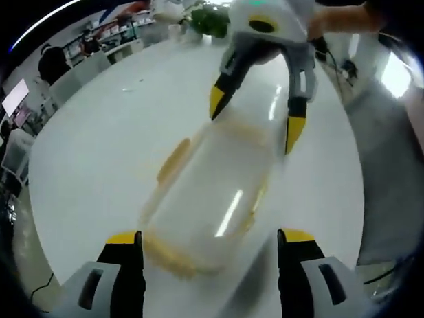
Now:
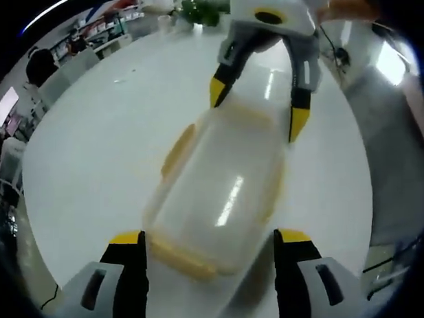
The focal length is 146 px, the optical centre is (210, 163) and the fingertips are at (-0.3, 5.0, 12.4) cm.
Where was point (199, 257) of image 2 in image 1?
[190, 258]
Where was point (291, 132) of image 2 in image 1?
[287, 144]
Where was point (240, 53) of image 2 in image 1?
[240, 63]
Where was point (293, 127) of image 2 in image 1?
[289, 138]
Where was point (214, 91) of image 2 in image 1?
[214, 99]
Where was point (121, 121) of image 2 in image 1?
[127, 128]
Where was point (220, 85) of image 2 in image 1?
[219, 93]
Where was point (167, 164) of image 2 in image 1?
[163, 171]
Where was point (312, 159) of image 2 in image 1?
[305, 171]
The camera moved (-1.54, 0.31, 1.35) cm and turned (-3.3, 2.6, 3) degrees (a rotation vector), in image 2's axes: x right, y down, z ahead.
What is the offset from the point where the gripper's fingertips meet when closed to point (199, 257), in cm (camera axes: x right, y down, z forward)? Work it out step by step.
Same point in image 1: (190, 258)
Lens distortion: too large to triangulate
Estimated depth ≈ 11.2 cm
Right of the camera ≈ -1.0 cm
Down from the camera ≈ 8.5 cm
From the fingertips = (right, down, depth) - fingertips = (-1.0, 8.5, 11.2) - (-0.3, 5.0, 12.4) = (-0.7, 3.5, -1.2) cm
Between the fingers? no
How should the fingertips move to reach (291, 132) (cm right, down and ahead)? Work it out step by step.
Same point in image 1: (287, 144)
Lens distortion: too large to triangulate
Estimated depth ≈ 15.4 cm
Right of the camera ≈ 9.8 cm
Down from the camera ≈ -3.7 cm
From the fingertips = (right, down, depth) - fingertips = (9.8, -3.7, 15.4) - (-0.3, 5.0, 12.4) = (10.1, -8.7, 3.0) cm
Between the fingers? no
